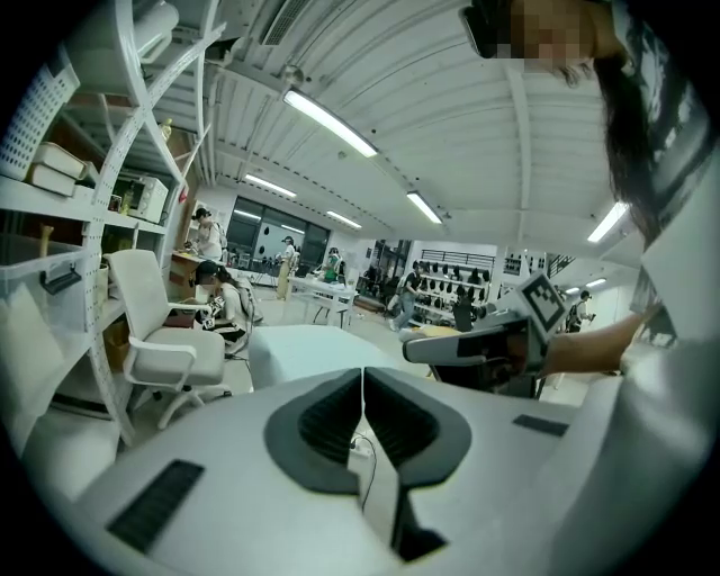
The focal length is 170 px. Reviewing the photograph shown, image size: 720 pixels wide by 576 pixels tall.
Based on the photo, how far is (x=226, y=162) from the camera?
2694mm

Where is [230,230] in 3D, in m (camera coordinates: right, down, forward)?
(-3.451, -1.510, 3.741)

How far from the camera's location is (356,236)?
514.2cm

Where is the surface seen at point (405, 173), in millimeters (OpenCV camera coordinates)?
(783, -1935, 2532)

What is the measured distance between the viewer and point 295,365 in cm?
51.3

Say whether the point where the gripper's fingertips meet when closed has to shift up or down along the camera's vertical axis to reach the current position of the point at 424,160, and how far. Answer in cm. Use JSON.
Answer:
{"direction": "up", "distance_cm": 192.0}

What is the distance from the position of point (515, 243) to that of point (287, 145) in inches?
209.36

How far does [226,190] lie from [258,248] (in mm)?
1800

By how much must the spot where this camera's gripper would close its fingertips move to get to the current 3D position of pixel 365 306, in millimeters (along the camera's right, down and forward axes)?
(160, 580, 5209)

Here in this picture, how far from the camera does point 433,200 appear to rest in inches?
123.59

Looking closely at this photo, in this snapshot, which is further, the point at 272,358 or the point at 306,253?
the point at 306,253

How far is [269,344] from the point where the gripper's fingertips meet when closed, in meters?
0.606

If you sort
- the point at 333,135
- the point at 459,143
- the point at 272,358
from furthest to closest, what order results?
the point at 333,135
the point at 459,143
the point at 272,358

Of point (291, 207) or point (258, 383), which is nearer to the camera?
point (258, 383)

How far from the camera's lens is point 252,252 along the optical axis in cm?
417.9

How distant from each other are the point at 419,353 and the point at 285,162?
13.077ft

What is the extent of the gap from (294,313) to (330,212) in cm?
291.2

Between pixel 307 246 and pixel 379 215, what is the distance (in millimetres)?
2287

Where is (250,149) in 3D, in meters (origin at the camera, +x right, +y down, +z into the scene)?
(-2.056, -2.592, 2.319)

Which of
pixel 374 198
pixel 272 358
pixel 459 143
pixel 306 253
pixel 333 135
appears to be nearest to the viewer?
pixel 272 358

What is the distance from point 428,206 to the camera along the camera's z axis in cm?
275.0

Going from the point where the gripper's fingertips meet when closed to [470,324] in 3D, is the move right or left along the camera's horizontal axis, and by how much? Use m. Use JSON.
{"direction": "right", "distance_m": 1.532}

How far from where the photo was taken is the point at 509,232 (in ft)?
10.288

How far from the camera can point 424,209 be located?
2.927 metres

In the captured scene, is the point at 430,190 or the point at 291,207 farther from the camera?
the point at 291,207

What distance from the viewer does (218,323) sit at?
1.155m

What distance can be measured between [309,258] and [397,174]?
3.337 metres
